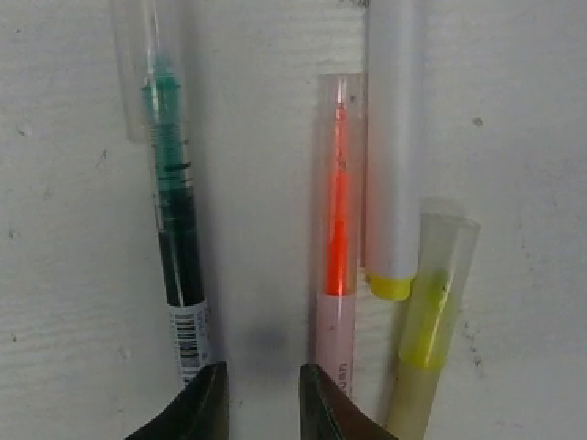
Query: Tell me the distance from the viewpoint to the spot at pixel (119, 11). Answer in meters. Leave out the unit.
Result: 0.141
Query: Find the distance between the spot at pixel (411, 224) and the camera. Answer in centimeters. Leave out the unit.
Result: 15.3
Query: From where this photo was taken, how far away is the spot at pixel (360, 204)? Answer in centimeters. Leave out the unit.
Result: 15.2
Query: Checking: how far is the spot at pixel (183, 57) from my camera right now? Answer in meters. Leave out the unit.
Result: 0.145
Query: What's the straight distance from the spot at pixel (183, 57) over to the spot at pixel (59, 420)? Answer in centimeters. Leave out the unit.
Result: 9.9
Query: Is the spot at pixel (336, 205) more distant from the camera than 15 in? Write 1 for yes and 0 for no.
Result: 0
